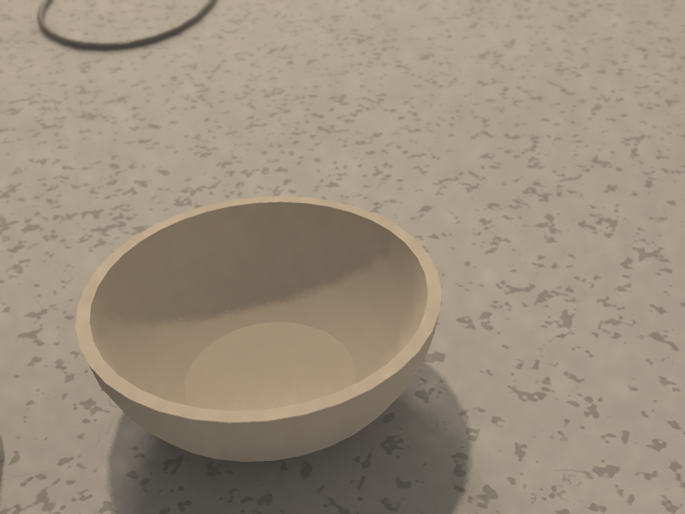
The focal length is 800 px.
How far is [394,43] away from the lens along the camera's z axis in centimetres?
39.6

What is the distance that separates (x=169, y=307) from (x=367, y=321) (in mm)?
52

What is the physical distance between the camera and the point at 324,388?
7.65 inches

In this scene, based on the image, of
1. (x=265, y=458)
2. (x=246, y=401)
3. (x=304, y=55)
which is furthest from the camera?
(x=304, y=55)

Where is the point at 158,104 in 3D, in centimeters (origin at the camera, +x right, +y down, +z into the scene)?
(-7.9, -6.6, 34.4)

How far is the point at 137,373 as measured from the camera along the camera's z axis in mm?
188

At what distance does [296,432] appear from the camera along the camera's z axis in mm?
153

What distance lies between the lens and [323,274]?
0.709 ft

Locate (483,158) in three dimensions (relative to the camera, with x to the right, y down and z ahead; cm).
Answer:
(5.2, -3.6, 29.5)

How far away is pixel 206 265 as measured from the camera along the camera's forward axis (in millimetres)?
214

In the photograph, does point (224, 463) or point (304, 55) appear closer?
point (224, 463)

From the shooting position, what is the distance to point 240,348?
207 mm

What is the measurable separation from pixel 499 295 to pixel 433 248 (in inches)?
1.16

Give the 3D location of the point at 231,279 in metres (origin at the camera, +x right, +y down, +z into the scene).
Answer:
(-0.030, 0.006, 0.217)

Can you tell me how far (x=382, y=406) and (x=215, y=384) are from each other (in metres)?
0.051

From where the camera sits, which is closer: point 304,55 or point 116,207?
point 116,207

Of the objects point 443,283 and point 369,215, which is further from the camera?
point 443,283

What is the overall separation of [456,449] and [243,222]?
0.082 m

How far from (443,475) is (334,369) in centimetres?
3.9

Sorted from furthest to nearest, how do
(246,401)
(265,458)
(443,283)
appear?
(443,283) → (246,401) → (265,458)

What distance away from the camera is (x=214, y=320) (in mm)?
213

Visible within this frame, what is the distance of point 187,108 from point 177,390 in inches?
6.97

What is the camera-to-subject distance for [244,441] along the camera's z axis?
0.502 ft
